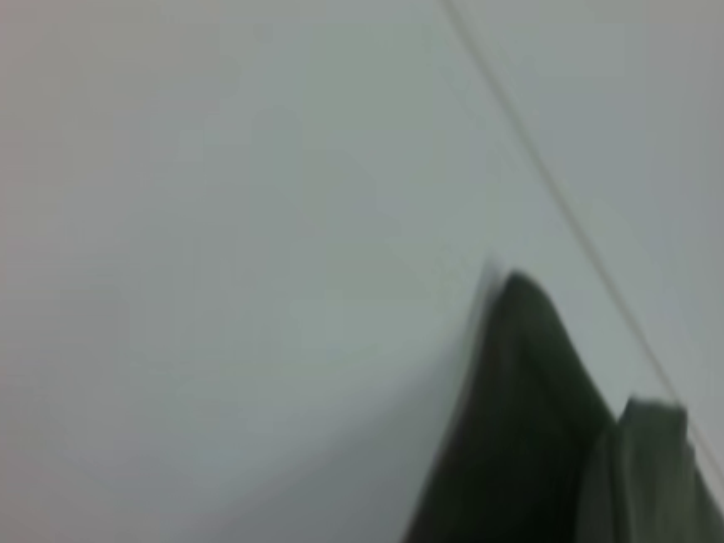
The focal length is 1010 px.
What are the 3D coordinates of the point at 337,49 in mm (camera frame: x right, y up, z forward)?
(-7, 61, 284)

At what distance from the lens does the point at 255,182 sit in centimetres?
23.7

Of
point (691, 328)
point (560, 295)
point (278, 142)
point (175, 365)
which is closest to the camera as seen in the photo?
point (175, 365)

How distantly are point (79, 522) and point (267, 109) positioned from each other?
0.118 metres

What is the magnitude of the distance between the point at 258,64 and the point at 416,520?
0.389ft

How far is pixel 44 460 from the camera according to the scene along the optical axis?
0.550 feet

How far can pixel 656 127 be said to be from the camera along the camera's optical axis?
1.545 ft

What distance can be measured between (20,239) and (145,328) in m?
0.030

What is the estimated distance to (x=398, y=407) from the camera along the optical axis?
252 millimetres

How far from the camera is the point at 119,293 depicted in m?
0.193

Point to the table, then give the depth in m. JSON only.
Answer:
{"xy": [94, 335], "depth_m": 0.185}

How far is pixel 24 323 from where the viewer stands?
0.570ft

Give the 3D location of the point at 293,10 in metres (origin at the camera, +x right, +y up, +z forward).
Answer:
(-0.018, 0.069, 0.274)

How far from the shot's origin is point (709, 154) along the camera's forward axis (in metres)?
0.522

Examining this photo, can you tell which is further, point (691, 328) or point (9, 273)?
point (691, 328)

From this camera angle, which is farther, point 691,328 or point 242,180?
point 691,328

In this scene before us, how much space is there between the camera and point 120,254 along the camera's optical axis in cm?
19.7

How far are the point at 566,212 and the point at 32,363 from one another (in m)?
0.238
